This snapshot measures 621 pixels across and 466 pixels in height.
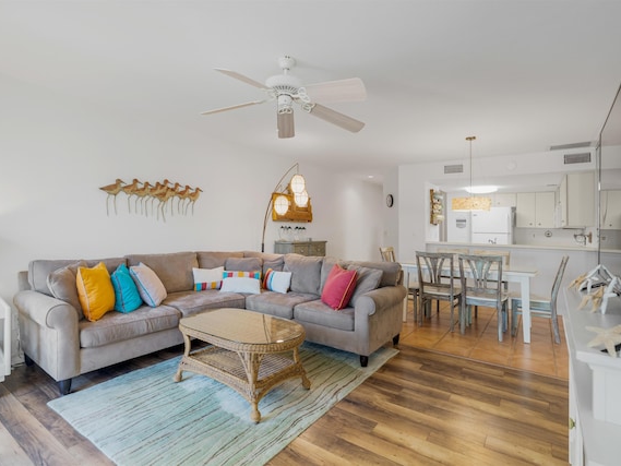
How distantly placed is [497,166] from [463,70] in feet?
11.2

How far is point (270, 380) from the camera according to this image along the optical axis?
7.59 ft

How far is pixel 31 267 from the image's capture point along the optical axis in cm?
289

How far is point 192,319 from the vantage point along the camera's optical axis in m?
2.76

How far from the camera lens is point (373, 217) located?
30.0 ft

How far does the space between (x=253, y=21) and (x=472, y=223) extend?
6.81 m

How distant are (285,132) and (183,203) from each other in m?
2.34

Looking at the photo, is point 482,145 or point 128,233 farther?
point 482,145

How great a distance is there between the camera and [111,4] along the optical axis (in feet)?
6.38

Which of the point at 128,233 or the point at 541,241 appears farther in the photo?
the point at 541,241

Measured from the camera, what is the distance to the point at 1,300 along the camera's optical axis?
2601 millimetres

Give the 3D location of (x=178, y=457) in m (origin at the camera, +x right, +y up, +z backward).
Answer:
(-0.72, -1.22, -1.82)

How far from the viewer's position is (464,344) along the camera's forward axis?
140 inches

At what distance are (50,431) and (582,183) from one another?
21.1 feet

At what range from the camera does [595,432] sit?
843 millimetres

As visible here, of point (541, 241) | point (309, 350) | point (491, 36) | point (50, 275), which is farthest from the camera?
point (541, 241)

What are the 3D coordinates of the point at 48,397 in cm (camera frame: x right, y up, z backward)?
(-190, -120, -244)

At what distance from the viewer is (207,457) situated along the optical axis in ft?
5.99

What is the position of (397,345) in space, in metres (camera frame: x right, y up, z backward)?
(0.91, -1.17, -3.53)

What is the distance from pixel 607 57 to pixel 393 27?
1.65 metres

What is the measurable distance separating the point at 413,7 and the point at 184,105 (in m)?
2.49

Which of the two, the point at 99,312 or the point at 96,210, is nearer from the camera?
the point at 99,312

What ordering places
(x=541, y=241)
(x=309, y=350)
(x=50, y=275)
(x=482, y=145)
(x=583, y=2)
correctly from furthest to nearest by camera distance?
1. (x=541, y=241)
2. (x=482, y=145)
3. (x=309, y=350)
4. (x=50, y=275)
5. (x=583, y=2)
